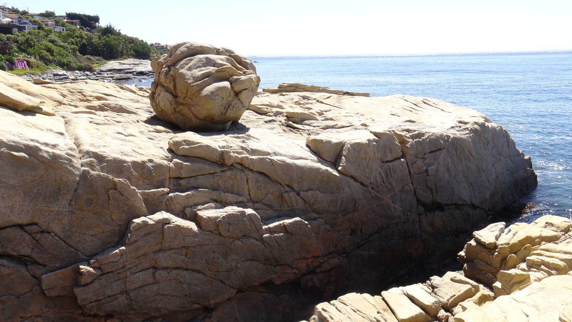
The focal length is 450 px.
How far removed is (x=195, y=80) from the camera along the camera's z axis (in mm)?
14047

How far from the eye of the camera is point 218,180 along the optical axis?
38.7 ft

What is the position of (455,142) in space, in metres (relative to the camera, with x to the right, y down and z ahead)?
(6.13, -0.66, 16.34)

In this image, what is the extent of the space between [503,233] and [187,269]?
8386 mm

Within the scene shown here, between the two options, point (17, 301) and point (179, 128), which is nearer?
point (17, 301)

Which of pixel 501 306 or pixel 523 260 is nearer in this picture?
pixel 501 306

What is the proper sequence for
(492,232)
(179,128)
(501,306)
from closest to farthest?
(501,306), (492,232), (179,128)

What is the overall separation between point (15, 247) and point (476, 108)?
41538mm

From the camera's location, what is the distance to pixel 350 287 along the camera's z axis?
42.8 ft

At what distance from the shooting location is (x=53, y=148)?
980 cm

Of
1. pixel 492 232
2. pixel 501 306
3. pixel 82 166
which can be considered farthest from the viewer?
pixel 492 232

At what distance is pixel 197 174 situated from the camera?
11.6 m

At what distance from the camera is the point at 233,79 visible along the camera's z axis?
47.4 feet

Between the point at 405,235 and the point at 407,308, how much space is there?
17.9 feet

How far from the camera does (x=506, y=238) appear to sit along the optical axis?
11.7 meters

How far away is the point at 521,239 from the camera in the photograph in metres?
11.3

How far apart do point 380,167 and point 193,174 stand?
5.99 m

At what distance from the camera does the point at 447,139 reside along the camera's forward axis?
16.2m

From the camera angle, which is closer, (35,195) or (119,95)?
(35,195)

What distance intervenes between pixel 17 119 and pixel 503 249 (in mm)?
12194

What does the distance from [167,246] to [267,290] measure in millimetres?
2943

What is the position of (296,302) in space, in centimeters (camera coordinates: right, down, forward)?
(28, 378, 1204)

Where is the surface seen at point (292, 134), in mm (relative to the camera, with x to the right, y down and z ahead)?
(222, -911, 15445)
